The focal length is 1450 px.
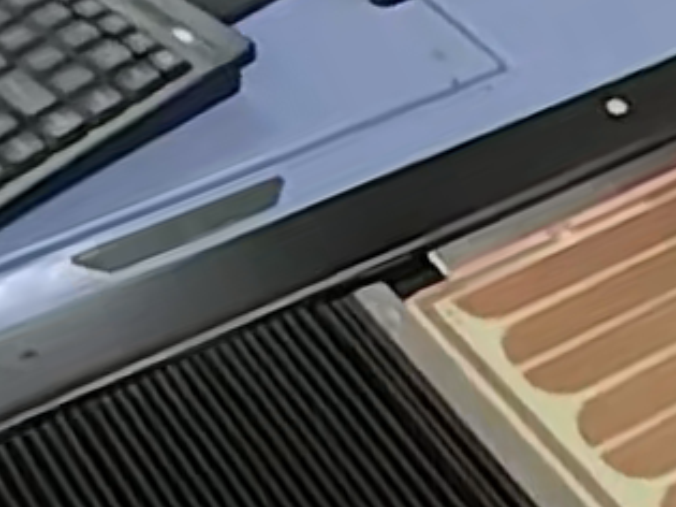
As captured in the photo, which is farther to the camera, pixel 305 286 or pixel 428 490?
pixel 305 286

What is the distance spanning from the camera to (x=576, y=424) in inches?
18.89

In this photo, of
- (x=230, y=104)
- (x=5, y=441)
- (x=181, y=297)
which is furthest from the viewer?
(x=230, y=104)

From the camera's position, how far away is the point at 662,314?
1.697ft

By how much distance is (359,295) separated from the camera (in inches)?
20.16

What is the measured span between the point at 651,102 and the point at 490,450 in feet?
0.637

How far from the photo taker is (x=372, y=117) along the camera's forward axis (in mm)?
587

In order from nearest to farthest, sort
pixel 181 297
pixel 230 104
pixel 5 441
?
pixel 5 441 < pixel 181 297 < pixel 230 104

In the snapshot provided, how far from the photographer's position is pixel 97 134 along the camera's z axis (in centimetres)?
54.4

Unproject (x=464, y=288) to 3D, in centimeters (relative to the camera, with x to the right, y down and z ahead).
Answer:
(4.5, 1.2, 52.2)

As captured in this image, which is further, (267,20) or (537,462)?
(267,20)

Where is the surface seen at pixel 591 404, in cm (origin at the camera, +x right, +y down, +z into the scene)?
(8.2, 4.9, 48.5)

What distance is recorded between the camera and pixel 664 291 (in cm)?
52.6

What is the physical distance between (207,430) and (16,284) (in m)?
0.098

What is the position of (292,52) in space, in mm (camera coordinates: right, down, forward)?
(-19, -85, 614)

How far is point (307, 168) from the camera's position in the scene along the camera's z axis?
562 millimetres

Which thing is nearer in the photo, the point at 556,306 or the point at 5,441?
the point at 5,441

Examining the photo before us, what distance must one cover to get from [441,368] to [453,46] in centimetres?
18.6

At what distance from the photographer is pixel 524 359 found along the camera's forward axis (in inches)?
19.64

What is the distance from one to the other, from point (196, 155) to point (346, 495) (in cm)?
16.4

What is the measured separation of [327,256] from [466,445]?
93 millimetres

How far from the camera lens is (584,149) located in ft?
1.902

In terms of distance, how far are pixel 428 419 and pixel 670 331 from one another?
0.308ft
